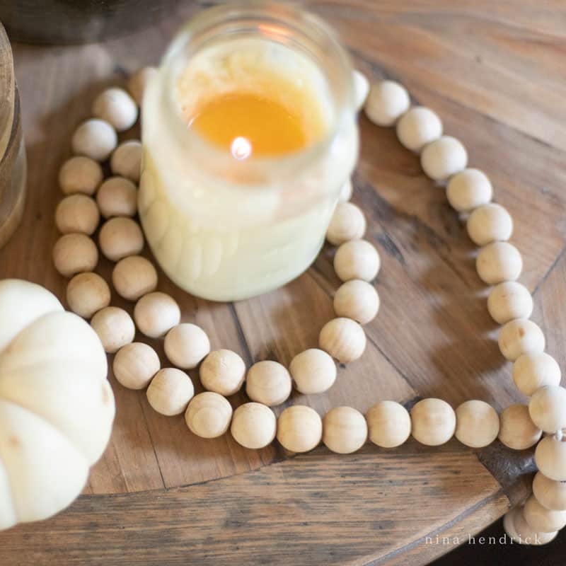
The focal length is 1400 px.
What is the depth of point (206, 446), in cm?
57.1
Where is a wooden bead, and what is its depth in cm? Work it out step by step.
Position in the image: (524, 530)
Opposite edges: (504, 517), (547, 543)
Span in pixels = sqrt((547 - 504)^2 + (543 - 517)^2) = 50 px
True span ≈ 2.2 cm
Depth = focal length * true span / span in pixels = 1400 * 2.2 / 50 = 61.6 cm
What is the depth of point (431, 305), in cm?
60.2
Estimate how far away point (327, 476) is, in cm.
56.8
